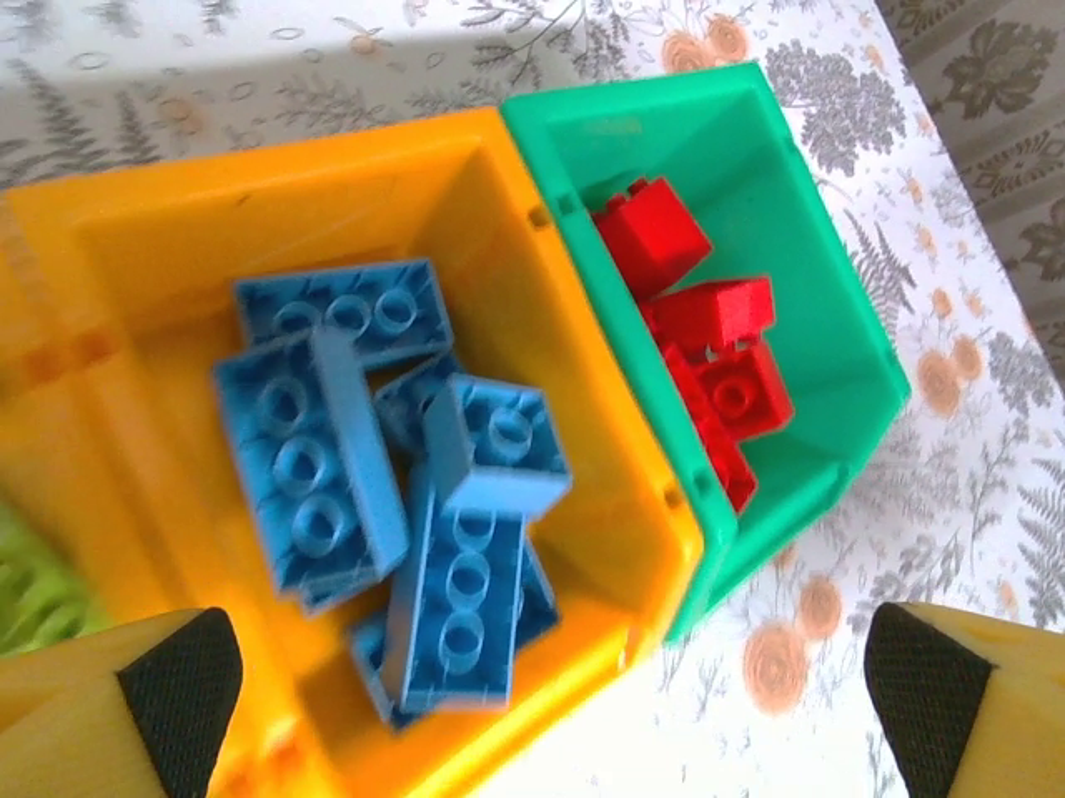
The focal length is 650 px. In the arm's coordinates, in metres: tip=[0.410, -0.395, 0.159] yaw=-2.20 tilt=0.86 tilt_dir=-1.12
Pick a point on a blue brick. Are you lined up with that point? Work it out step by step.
Blue brick: at (386, 306)
Going straight down, the gripper lands at: (358, 611)
Gap right in the image ~ 0.002 m
Gap up in the image ~ 0.096 m
Image right, in the arm's axes = (cos(yaw), sin(yaw)) = (cos(-2.20), sin(-2.20)) = (-0.589, -0.808)
Image up, in the arm's axes = (-sin(yaw), cos(yaw)) = (0.808, -0.589)
Move = gap right * image right + gap up * image up = 0.002 * (-0.589, -0.808) + 0.096 * (0.808, -0.589) = (0.076, -0.058) m
Target = tip + move = (0.410, -0.395) + (0.076, -0.058) = (0.486, -0.453) m
Distance to move = sqrt(0.076**2 + (-0.058)**2) = 0.096 m
Lined up (within 0.02 m)? 0.096 >= 0.02, so no
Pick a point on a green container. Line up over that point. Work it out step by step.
Green container: at (708, 132)
Going straight down, the gripper lands at: (358, 611)
Gap right in the image ~ 0.113 m
Gap up in the image ~ 0.178 m
Image right, in the arm's axes = (cos(yaw), sin(yaw)) = (cos(-2.20), sin(-2.20)) = (-0.589, -0.808)
Image up, in the arm's axes = (-sin(yaw), cos(yaw)) = (0.808, -0.589)
Move = gap right * image right + gap up * image up = 0.113 * (-0.589, -0.808) + 0.178 * (0.808, -0.589) = (0.077, -0.196) m
Target = tip + move = (0.410, -0.395) + (0.077, -0.196) = (0.487, -0.591) m
Distance to move = sqrt(0.077**2 + (-0.196)**2) = 0.211 m
Lined up before moving (within 0.02 m)? 0.211 >= 0.02, so no
